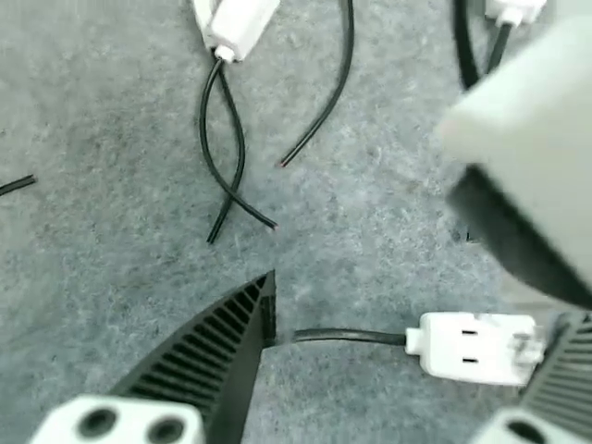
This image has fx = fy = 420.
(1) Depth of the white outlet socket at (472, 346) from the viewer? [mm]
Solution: 178 millimeters
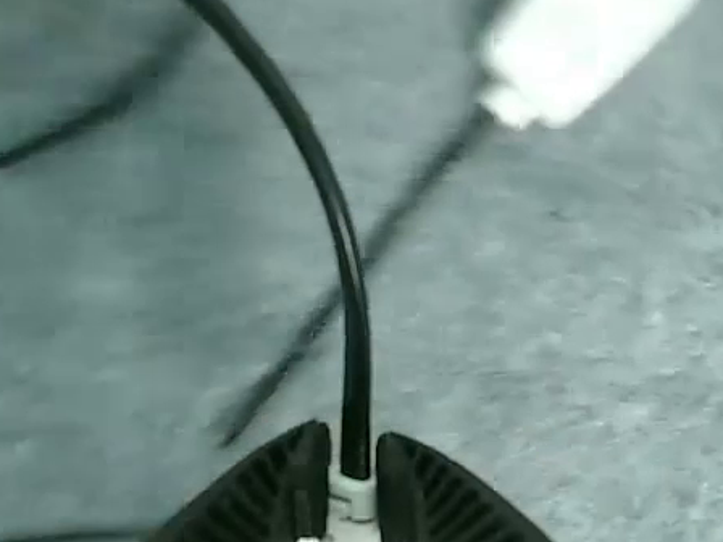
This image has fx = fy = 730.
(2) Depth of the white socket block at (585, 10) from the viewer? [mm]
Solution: 182 millimeters
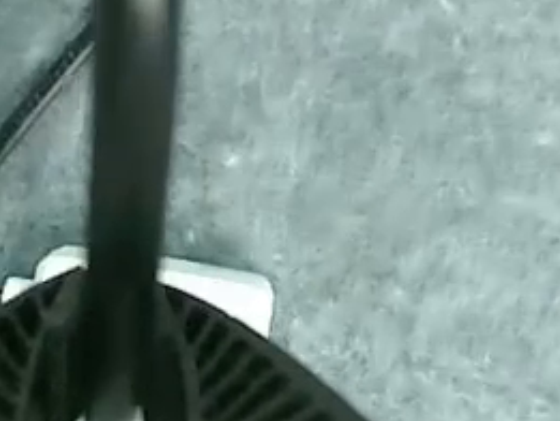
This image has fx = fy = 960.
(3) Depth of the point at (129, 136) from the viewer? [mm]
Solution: 97 millimeters
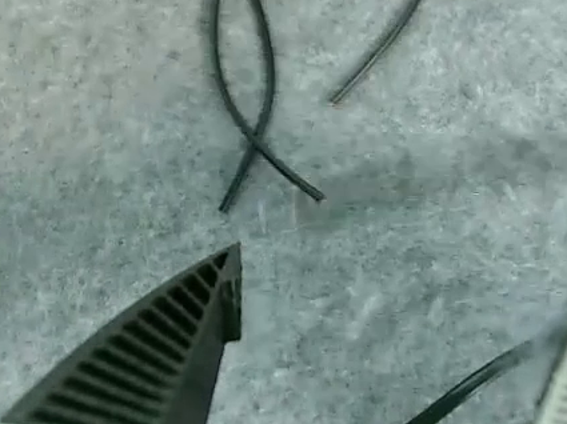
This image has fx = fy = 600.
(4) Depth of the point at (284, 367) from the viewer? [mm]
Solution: 226 millimeters
